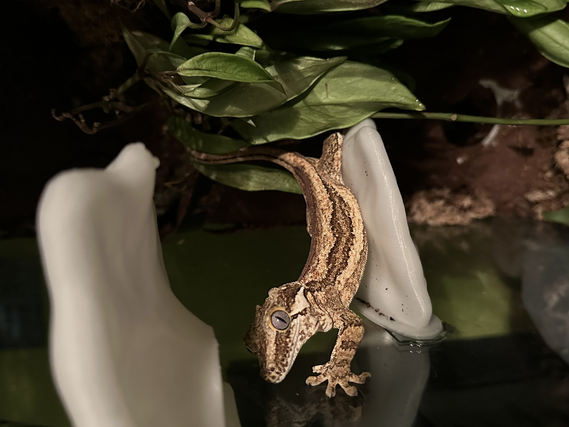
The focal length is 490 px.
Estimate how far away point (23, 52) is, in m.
0.191
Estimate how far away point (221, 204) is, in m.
0.251
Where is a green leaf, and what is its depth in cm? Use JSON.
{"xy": [330, 103], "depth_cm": 18.7}
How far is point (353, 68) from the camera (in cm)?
18.3
